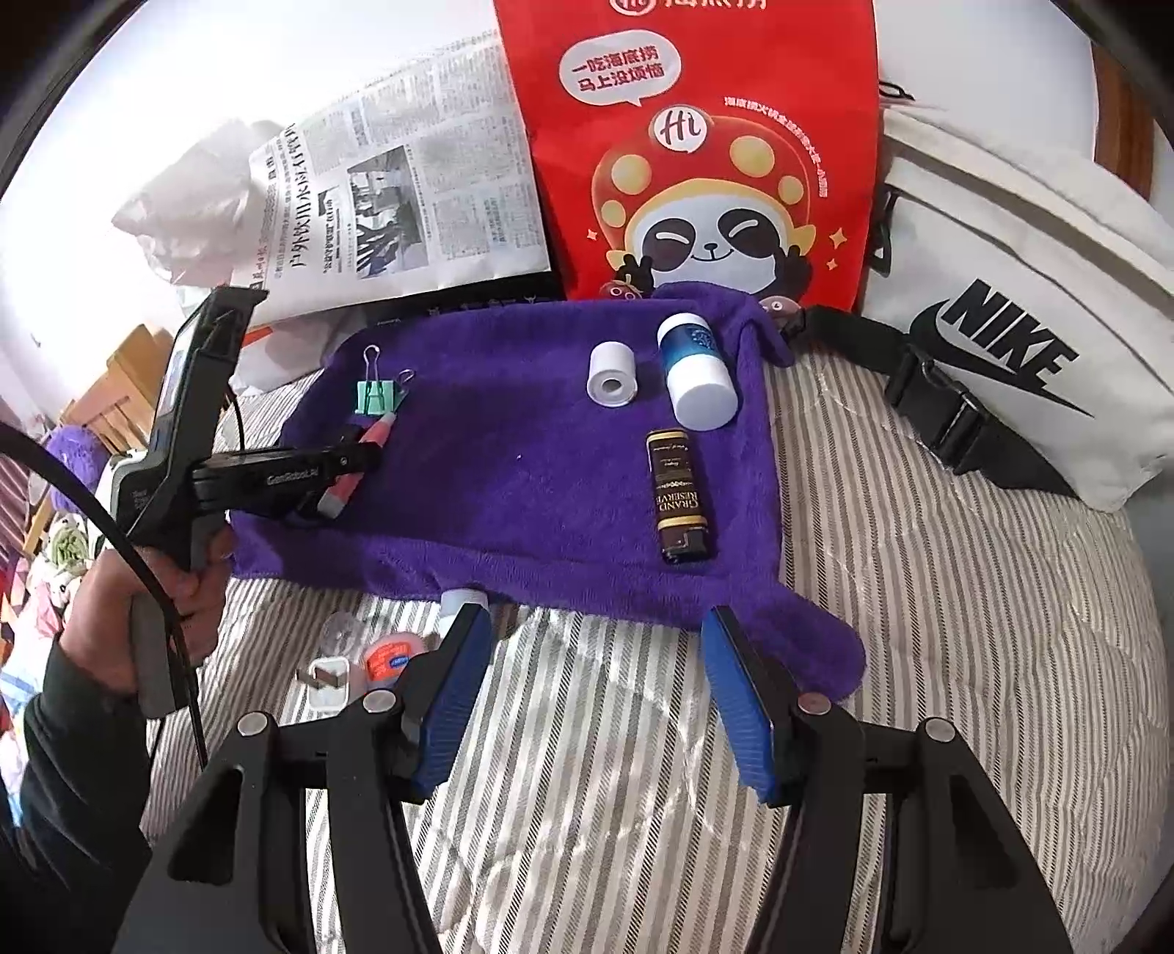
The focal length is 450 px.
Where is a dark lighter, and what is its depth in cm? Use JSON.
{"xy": [680, 500], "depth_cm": 21.5}
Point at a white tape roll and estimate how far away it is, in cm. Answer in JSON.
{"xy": [610, 372], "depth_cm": 25.6}
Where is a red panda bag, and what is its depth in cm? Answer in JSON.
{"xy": [698, 147], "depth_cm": 21.3}
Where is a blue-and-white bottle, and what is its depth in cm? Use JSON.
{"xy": [695, 370], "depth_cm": 23.3}
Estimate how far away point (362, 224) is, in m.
0.278
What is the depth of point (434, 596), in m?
0.211
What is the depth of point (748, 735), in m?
0.075
